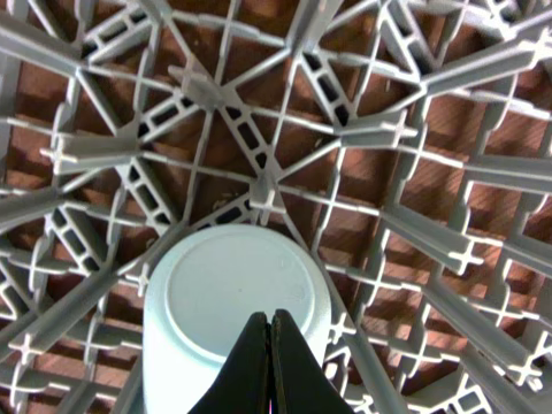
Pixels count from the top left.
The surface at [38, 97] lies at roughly 20.8 cm from the camera.
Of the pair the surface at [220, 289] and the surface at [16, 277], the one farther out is the surface at [16, 277].
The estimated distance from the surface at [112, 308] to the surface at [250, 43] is 18.1 cm.
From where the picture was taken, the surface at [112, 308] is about 23.2 cm away.
